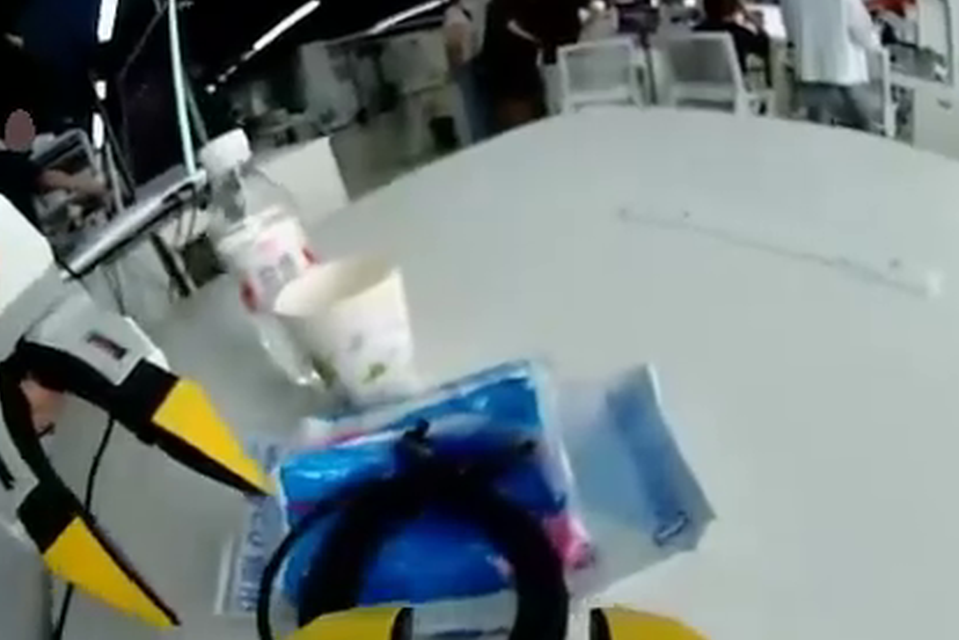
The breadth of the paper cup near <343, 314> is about 0.059 m.
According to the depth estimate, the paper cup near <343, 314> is 0.225 m from the camera.
